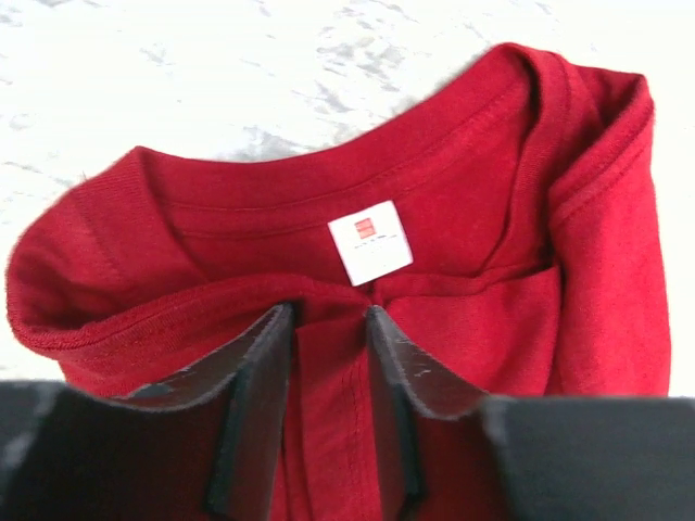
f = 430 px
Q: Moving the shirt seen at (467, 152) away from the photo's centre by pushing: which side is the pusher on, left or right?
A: Left.
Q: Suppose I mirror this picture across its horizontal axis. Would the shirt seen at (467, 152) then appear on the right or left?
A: Right.
